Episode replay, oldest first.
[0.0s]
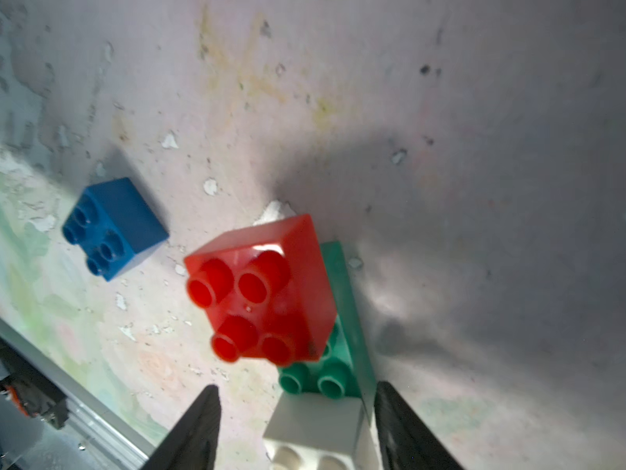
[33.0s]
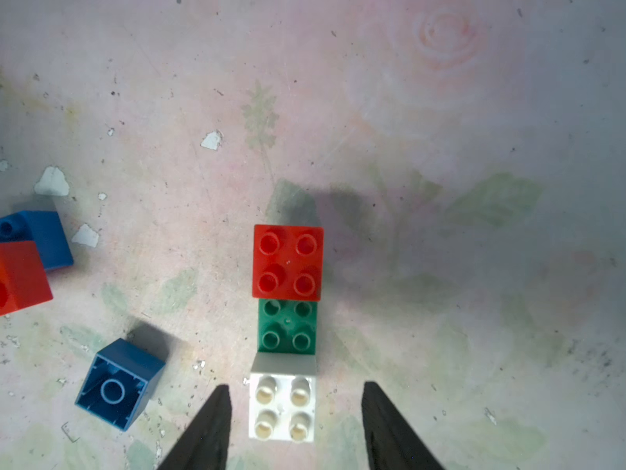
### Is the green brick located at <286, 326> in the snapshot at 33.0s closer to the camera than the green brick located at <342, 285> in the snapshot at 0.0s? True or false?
false

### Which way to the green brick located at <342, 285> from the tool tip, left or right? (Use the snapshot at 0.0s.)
right

